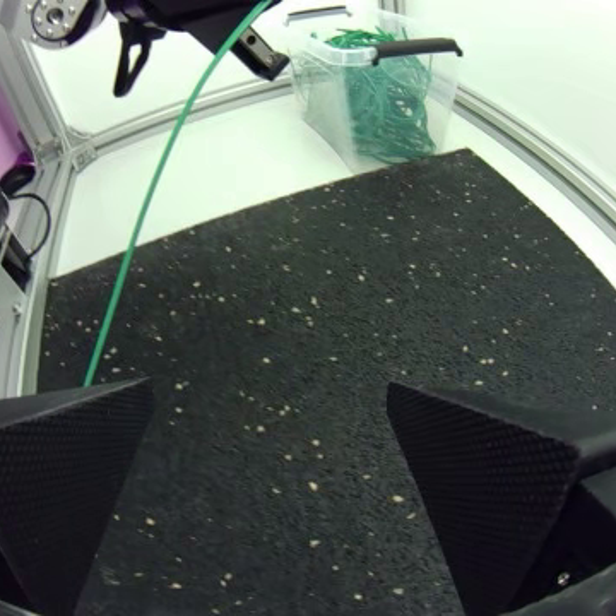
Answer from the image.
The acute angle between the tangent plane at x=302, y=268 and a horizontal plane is 1°.
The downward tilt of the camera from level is 53°.
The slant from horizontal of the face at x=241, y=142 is 0°.
